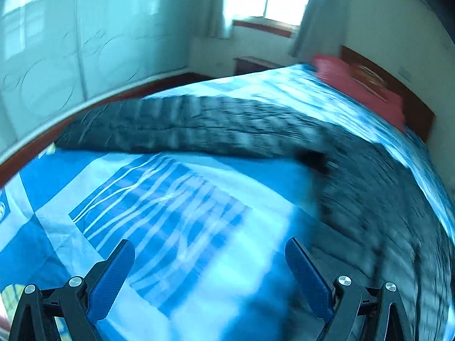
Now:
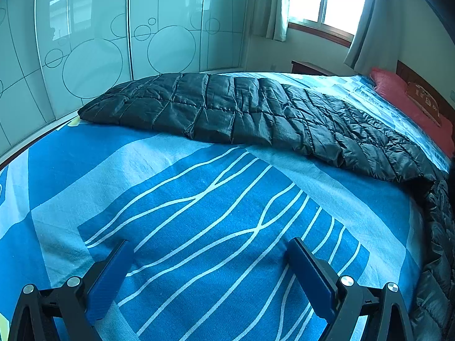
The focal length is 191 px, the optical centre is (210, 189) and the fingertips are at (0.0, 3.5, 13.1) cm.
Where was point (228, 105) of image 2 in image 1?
[153, 125]
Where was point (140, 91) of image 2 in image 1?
[95, 122]
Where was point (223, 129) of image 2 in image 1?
[148, 144]
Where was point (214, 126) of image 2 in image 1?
[143, 142]
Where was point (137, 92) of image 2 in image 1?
[92, 123]
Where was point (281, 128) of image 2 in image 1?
[187, 137]
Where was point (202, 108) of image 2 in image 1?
[135, 130]
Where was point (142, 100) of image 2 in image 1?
[97, 130]
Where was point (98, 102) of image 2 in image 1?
[66, 132]
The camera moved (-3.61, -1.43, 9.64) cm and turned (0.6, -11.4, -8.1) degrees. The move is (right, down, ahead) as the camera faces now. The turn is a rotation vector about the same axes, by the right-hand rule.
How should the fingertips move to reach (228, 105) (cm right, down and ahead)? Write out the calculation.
In image 1: (153, 125)
Lens distortion: too large to triangulate
Depth ≈ 18.4 cm
Right of the camera ≈ 1.8 cm
Down from the camera ≈ -8.7 cm
Offset = (right, down, depth) - fingertips = (1.8, -8.7, 18.4) - (0.0, 3.5, 13.1) = (1.8, -12.2, 5.3) cm
Would closing now pinch that exact spot? no
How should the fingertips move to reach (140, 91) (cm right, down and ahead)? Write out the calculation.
In image 1: (95, 122)
Lens distortion: too large to triangulate
Depth ≈ 19.5 cm
Right of the camera ≈ -8.4 cm
Down from the camera ≈ -11.7 cm
Offset = (right, down, depth) - fingertips = (-8.4, -11.7, 19.5) - (0.0, 3.5, 13.1) = (-8.4, -15.2, 6.4) cm
Would closing now pinch that exact spot? no
